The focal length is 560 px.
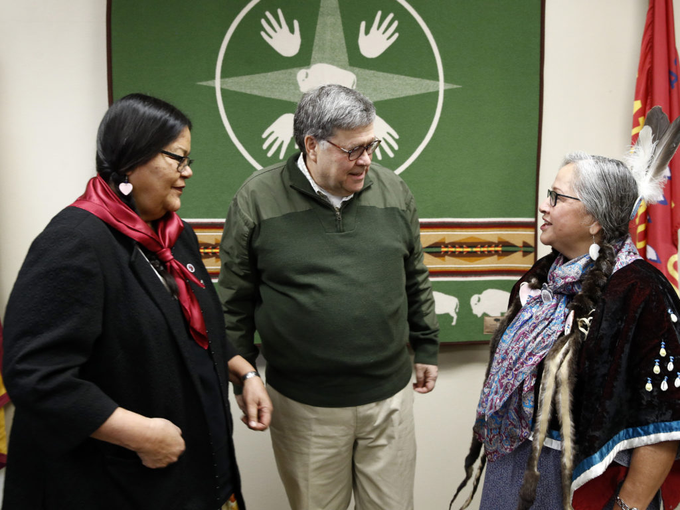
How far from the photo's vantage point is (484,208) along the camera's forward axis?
7.73 feet

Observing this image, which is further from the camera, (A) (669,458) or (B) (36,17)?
(B) (36,17)

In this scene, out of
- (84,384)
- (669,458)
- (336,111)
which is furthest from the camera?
(336,111)

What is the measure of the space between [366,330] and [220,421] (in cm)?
56

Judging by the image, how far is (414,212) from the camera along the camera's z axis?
1.94 m

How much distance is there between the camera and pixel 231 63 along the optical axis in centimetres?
219

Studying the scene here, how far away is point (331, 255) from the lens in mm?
1688

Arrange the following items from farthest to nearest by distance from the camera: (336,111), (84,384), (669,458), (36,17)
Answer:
(36,17), (336,111), (669,458), (84,384)

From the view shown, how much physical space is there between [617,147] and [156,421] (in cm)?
226

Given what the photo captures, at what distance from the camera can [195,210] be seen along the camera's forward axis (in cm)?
225

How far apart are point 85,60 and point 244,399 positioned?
1.51 m

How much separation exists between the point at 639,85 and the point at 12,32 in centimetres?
249

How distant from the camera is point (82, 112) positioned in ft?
7.22

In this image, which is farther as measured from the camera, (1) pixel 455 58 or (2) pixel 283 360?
(1) pixel 455 58

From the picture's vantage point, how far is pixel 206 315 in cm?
130

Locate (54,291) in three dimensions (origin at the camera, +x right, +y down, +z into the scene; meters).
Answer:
(-0.51, 0.07, 1.00)

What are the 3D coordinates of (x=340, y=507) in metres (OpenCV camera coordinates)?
(0.00, 0.84, 1.87)

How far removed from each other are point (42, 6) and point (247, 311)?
1435 millimetres

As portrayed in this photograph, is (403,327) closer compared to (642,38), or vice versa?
(403,327)

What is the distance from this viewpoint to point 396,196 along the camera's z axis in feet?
6.14

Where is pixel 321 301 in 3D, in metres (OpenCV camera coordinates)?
(-0.05, 0.14, 1.66)

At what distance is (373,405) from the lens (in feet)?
5.82

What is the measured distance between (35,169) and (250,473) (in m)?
1.54
